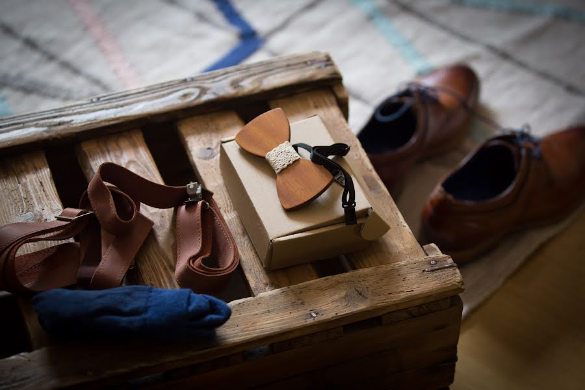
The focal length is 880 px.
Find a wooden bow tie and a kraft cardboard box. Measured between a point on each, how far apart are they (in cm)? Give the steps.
Wooden bow tie: at (283, 159), depth ≈ 92.2 cm
Kraft cardboard box: at (304, 221), depth ≈ 89.3 cm
Gap across the image ≈ 6.7 cm
Depth gap = 92.2 - 89.3 = 2.9 cm
Distance = √(gap across the image² + depth gap²) = √(6.7² + 2.9²) = 7.3 cm
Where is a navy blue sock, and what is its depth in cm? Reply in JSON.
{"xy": [130, 312], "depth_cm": 83.9}
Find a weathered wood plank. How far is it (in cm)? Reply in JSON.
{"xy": [212, 180], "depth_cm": 100.1}
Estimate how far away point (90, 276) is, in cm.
90.7
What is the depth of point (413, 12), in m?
1.555
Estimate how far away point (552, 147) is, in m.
1.206
